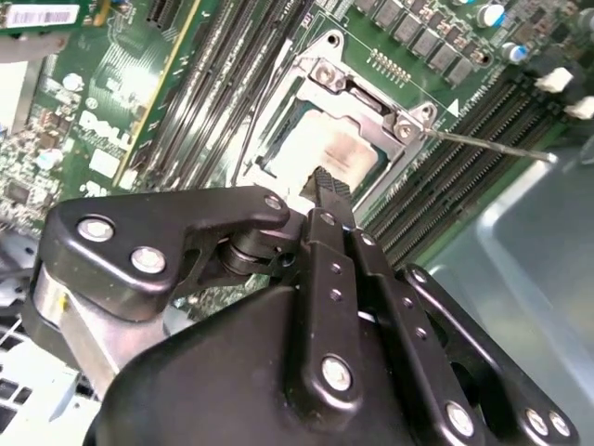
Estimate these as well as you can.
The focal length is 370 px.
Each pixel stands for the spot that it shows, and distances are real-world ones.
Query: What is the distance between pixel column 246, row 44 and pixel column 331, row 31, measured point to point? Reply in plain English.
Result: A straight line from pixel column 246, row 44 to pixel column 331, row 31 would be 3.8 cm long.
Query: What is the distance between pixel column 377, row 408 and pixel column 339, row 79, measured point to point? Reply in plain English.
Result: A straight line from pixel column 377, row 408 to pixel column 339, row 79 would be 14.0 cm long.
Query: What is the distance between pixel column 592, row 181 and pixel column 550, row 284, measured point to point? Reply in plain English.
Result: A straight line from pixel column 592, row 181 to pixel column 550, row 284 would be 5.1 cm long.
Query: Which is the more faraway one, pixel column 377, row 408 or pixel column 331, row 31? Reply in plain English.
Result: In this photo, of pixel column 377, row 408 and pixel column 331, row 31, the more distant one is pixel column 331, row 31.
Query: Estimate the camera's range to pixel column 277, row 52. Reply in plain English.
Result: The distance between the lens and pixel column 277, row 52 is 16.4 cm.
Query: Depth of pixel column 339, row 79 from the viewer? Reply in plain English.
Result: From the viewpoint of this photo, pixel column 339, row 79 is 16.7 cm away.
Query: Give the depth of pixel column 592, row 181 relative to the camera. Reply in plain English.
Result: From where the picture was taken, pixel column 592, row 181 is about 16.0 cm away.
